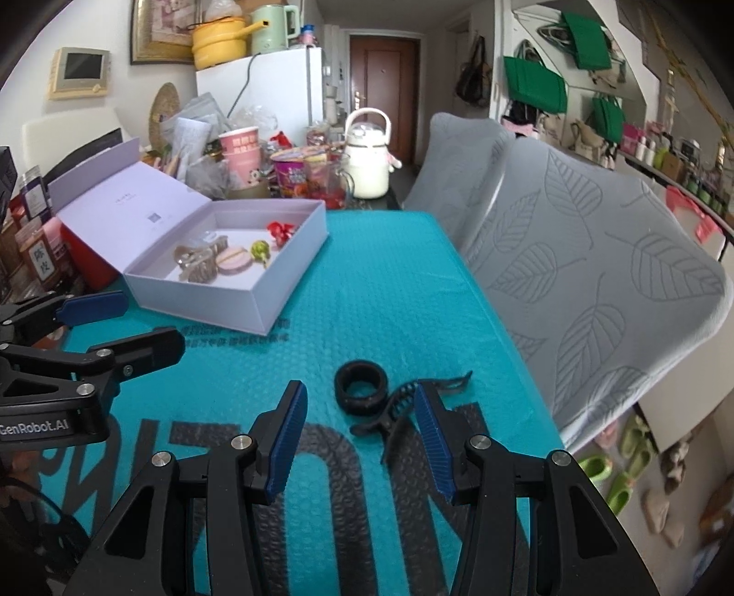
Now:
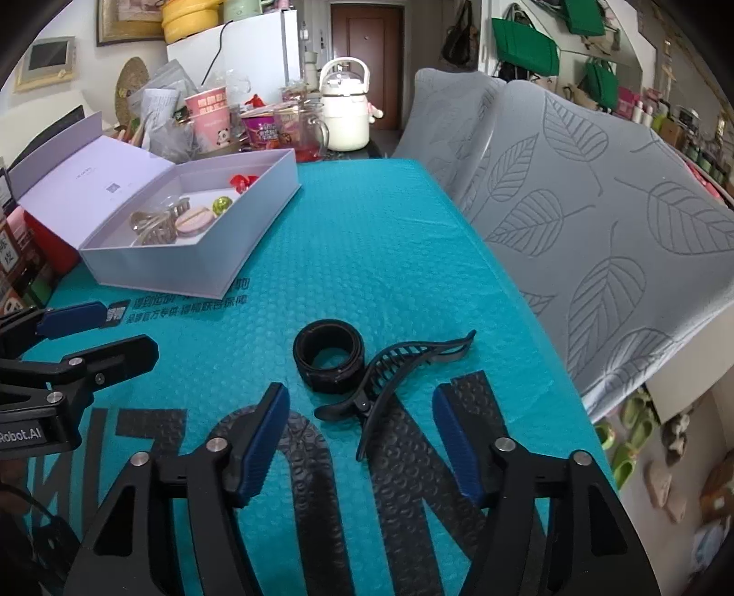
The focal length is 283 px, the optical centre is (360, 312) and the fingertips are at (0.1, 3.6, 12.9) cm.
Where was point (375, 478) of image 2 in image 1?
[393, 479]
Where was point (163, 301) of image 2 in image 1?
[210, 332]
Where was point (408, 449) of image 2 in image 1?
[418, 458]
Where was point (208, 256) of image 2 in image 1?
[258, 300]
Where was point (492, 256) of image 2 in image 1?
[491, 309]
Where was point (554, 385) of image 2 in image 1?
[534, 414]
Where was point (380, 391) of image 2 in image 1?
[398, 415]
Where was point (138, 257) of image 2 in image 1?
[185, 291]
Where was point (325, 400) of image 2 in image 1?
[356, 420]
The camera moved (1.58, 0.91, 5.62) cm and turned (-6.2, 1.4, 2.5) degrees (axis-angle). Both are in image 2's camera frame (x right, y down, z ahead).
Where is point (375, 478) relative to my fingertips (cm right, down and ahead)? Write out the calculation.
Match in image 1: (393, 479)
Lens distortion: too large to triangulate
Depth by eye ~ 13.4 cm
Right of the camera ~ 0.8 cm
Down from the camera ~ 8.9 cm
Offset = (right, down, depth) - fingertips = (0.8, 8.9, 13.4) - (0.1, 3.6, 12.9) = (0.7, 5.3, 0.5) cm
If I closed now, would that point be between the fingertips? no
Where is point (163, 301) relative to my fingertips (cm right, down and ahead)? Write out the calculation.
Match in image 1: (210, 332)
Lens distortion: too large to triangulate
Depth by eye ~ 22.4 cm
Right of the camera ~ -19.0 cm
Down from the camera ~ -1.1 cm
Offset = (right, down, depth) - fingertips = (-19.0, -1.1, 22.4) - (0.1, 3.6, 12.9) = (-19.1, -4.7, 9.5) cm
If I closed now, would that point be between the fingertips? no
